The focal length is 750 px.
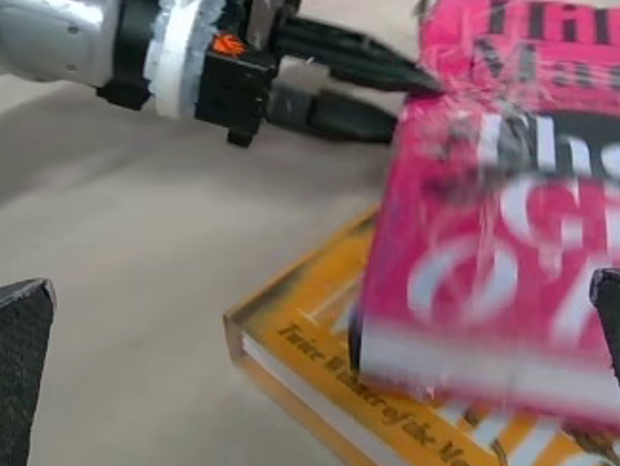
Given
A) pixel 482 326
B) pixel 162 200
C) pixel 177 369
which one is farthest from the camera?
pixel 162 200

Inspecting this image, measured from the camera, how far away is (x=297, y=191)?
35.0 cm

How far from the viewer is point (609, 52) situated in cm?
34.2

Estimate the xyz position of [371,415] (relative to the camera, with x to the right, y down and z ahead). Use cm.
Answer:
(2.0, 6.0, 24.8)

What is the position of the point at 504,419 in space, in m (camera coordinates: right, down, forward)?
(0.062, 0.060, 0.247)

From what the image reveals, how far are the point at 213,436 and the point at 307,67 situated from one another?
22.1 centimetres

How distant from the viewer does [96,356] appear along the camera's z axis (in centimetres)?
28.7

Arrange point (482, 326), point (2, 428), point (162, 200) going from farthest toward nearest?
point (162, 200), point (482, 326), point (2, 428)

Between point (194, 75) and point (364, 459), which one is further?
point (194, 75)

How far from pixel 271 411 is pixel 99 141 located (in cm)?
17.6

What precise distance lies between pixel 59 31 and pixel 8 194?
0.086 meters

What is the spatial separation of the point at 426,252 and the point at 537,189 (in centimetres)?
5.1

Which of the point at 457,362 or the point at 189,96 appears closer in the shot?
the point at 457,362

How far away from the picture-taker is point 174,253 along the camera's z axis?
1.058 ft

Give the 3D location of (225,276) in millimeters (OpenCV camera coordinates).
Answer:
(-36, 18, 315)

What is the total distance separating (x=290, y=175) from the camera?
1.171 ft

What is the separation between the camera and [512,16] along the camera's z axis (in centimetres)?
37.3

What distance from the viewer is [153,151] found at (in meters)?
0.368

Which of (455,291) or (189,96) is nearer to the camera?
(455,291)

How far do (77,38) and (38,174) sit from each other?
79 mm

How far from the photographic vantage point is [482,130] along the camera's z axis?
300 mm

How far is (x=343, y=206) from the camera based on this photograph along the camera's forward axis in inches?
13.56

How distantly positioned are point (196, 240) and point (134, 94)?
0.235 ft
